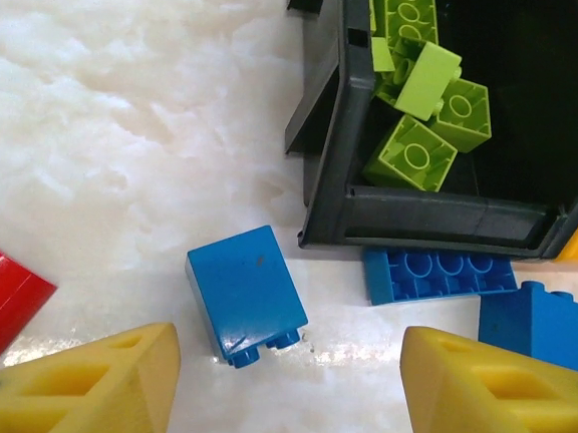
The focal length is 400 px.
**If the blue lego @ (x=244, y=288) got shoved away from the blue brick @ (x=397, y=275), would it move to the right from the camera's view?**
no

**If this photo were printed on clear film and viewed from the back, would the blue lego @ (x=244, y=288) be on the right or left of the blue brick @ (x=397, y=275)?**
right

